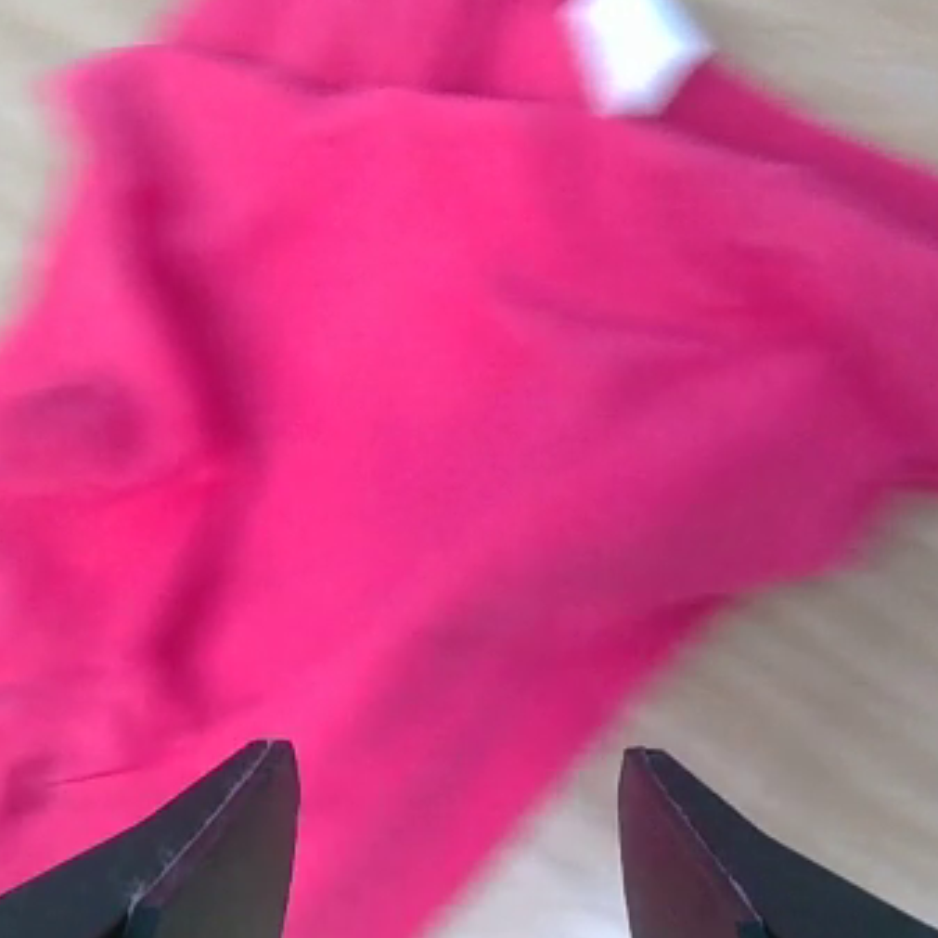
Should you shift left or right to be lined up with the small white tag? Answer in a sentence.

Relative to my fingers, the small white tag is on my right.

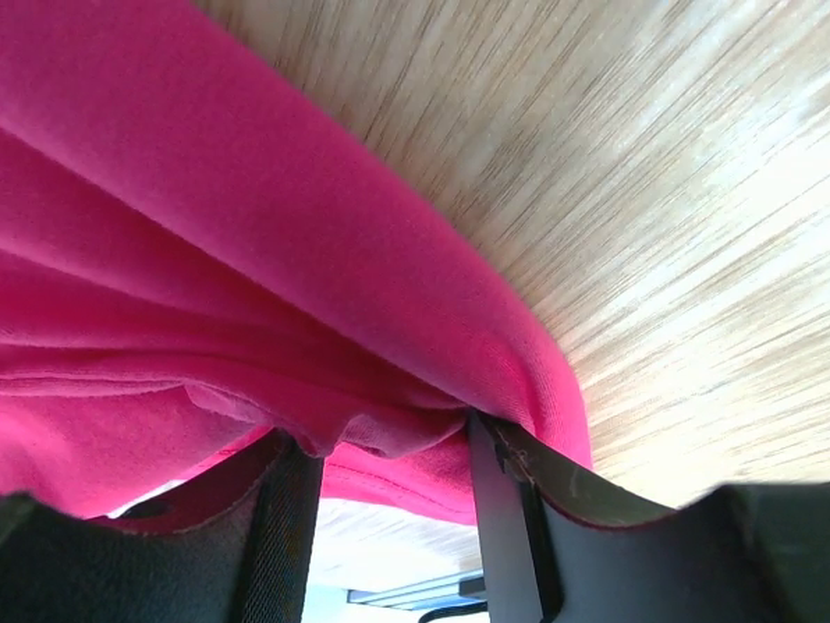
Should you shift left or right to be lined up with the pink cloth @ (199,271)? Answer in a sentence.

Relative to my fingers, the pink cloth is on my left.

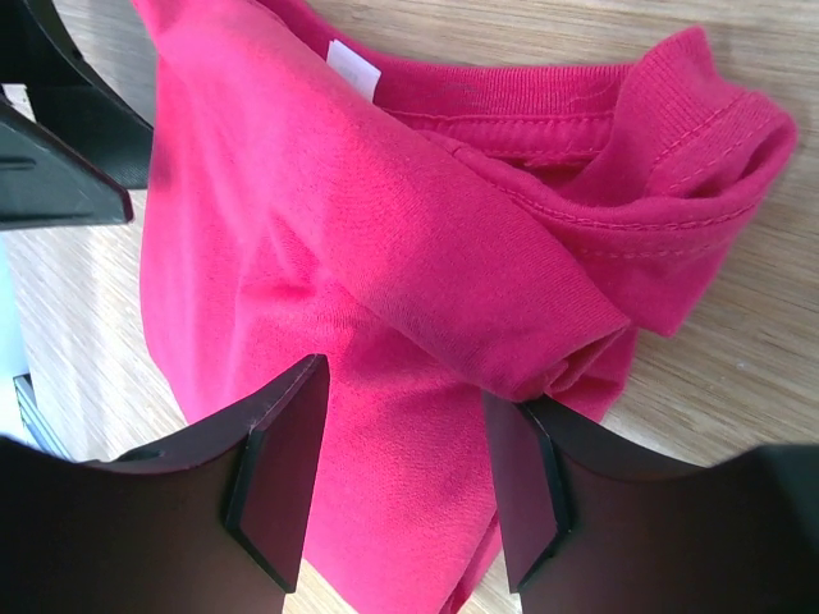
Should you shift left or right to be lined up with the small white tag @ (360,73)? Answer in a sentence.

Relative to my fingers, the small white tag @ (360,73) is on my left.

